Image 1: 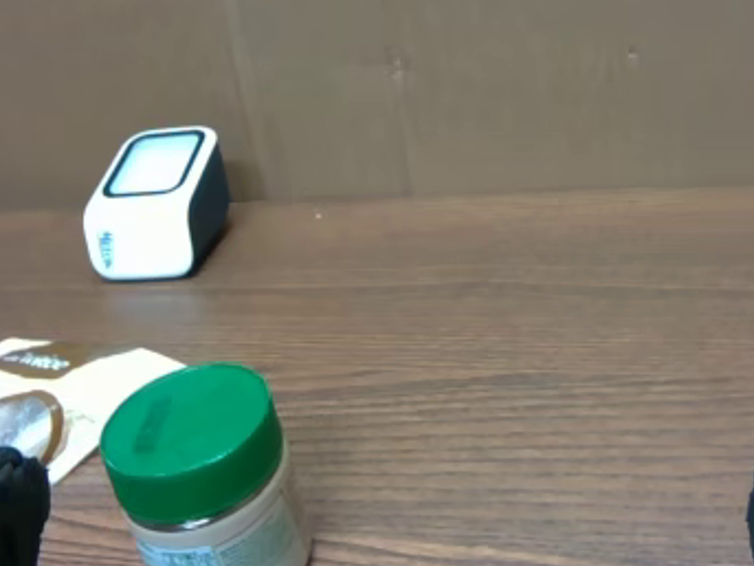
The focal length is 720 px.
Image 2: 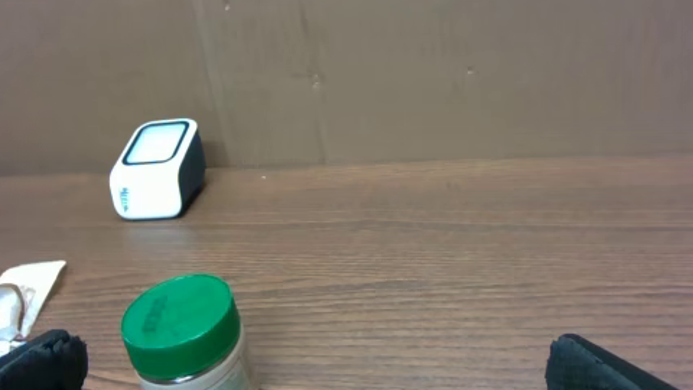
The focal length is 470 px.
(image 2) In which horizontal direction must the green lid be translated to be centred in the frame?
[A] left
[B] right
B

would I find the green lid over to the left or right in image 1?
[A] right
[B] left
B

